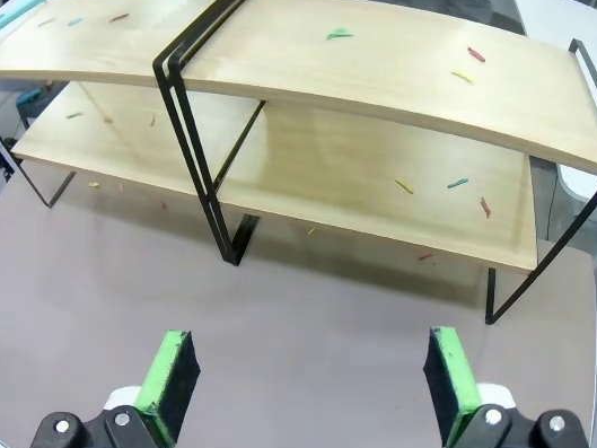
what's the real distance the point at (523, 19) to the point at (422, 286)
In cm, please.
It's about 108.3 cm.
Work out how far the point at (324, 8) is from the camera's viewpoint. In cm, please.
It's about 40.1 cm away.
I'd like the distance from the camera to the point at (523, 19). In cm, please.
The camera is 109.3 cm from the point at (523, 19).
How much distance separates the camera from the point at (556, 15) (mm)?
It's 1141 mm away.
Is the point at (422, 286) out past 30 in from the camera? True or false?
false
